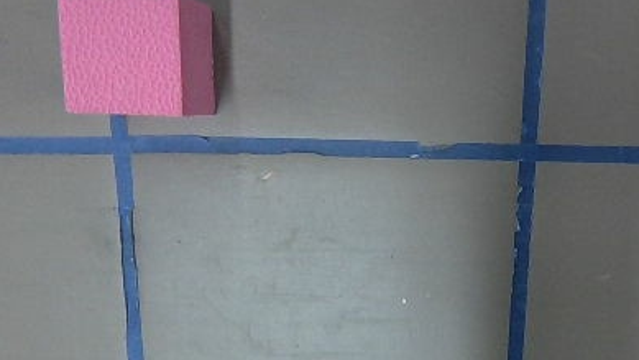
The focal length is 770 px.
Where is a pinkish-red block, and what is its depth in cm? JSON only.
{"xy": [133, 46], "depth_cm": 38.1}
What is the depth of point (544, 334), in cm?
47.9
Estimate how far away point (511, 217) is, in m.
0.46
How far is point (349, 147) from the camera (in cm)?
45.0
